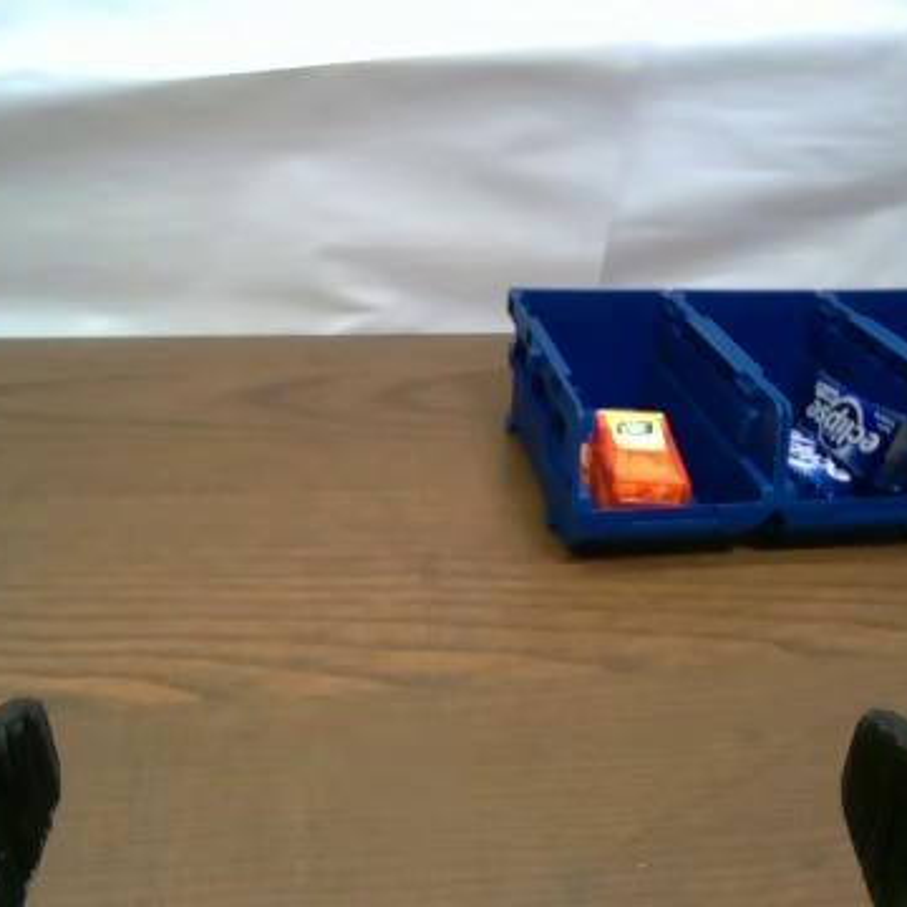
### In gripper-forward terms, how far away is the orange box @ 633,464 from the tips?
0.281m along the approach axis.

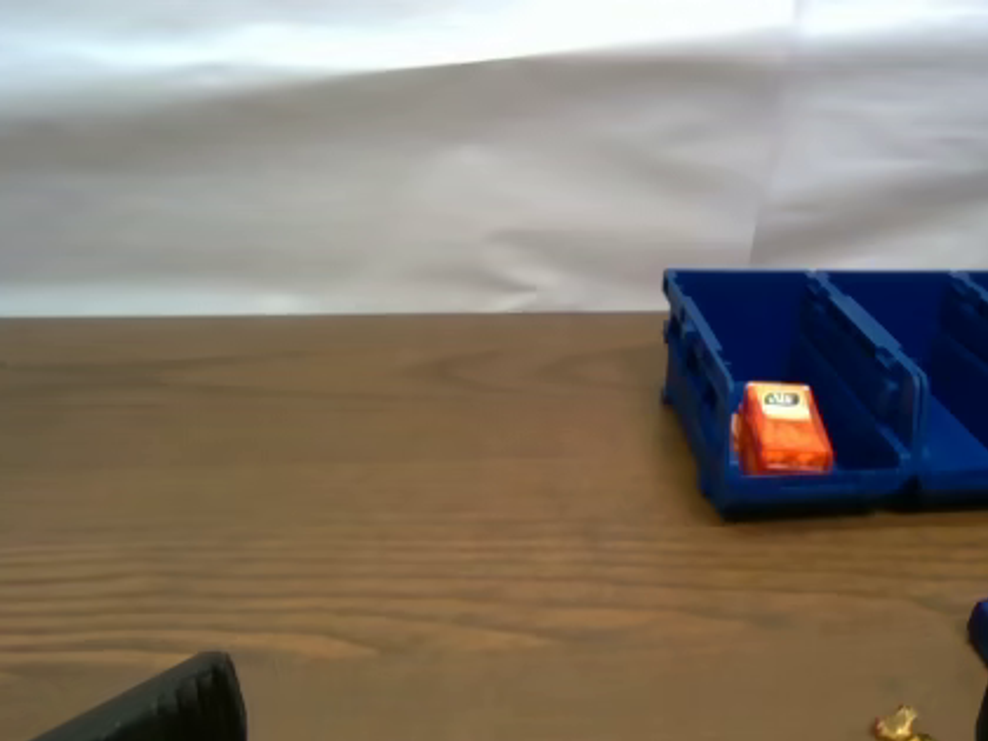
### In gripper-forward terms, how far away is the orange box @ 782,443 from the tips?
0.278m along the approach axis.

